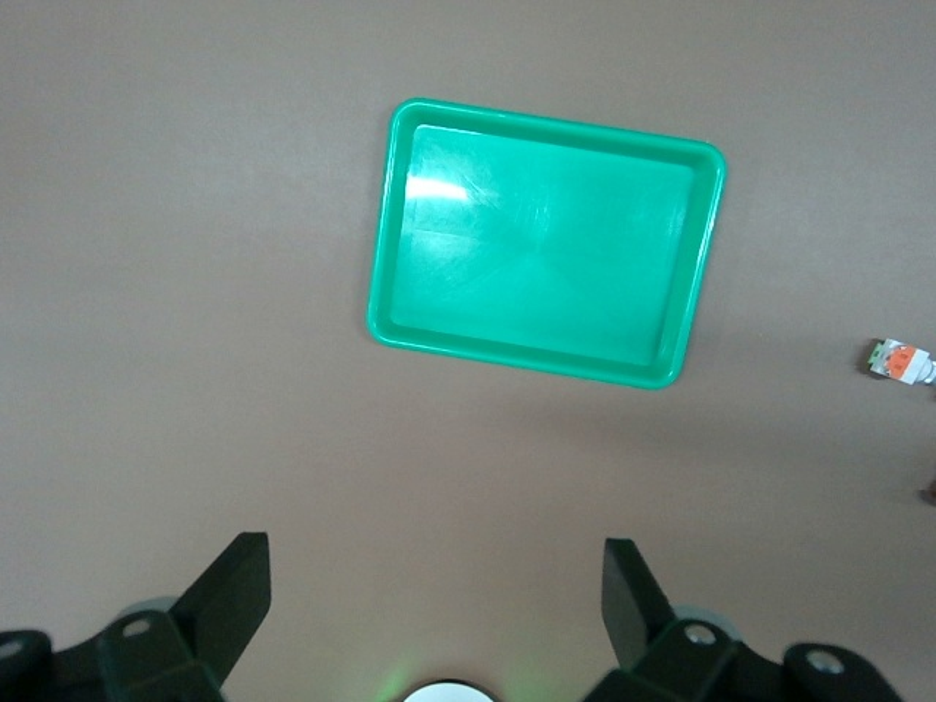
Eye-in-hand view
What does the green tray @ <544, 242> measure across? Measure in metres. 0.33 m.
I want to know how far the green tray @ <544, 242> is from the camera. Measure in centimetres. 60 cm.
